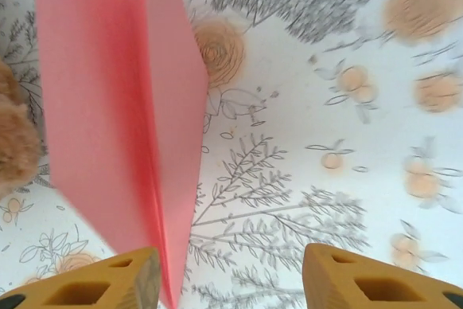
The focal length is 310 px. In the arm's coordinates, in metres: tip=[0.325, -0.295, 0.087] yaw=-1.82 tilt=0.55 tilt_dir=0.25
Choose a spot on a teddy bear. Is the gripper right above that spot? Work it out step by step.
Teddy bear: pixel (6, 136)
Spot straight below the gripper: (274, 213)
Offset right in the picture ≈ -0.127 m
Offset up in the picture ≈ 0.044 m
Picture right, in the arm's axes = (cos(yaw), sin(yaw)) = (cos(-1.82), sin(-1.82)) = (-0.247, -0.969)
Picture up, in the arm's axes = (-sin(yaw), cos(yaw)) = (0.969, -0.247)
Move = offset right × picture right + offset up × picture up = -0.127 × (-0.247, -0.969) + 0.044 × (0.969, -0.247) = (0.074, 0.112) m
New position = tip + move = (0.325, -0.295) + (0.074, 0.112) = (0.399, -0.183) m
Distance to move = √(0.074² + 0.112²) = 0.134 m
Lined up (within 0.02 m)? 0.134 ≥ 0.02, so no
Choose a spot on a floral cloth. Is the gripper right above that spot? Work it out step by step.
Floral cloth: pixel (344, 139)
Spot straight below the gripper: (274, 213)
Offset right in the picture ≈ 0.037 m
Offset up in the picture ≈ 0.038 m
Picture right, in the arm's axes = (cos(yaw), sin(yaw)) = (cos(-1.82), sin(-1.82)) = (-0.247, -0.969)
Picture up, in the arm's axes = (-sin(yaw), cos(yaw)) = (0.969, -0.247)
Move = offset right × picture right + offset up × picture up = 0.037 × (-0.247, -0.969) + 0.038 × (0.969, -0.247) = (0.028, -0.045) m
New position = tip + move = (0.325, -0.295) + (0.028, -0.045) = (0.353, -0.340) m
Distance to move = √(0.028² + (-0.045)²) = 0.053 m
Lined up (within 0.02 m)? 0.053 ≥ 0.02, so no
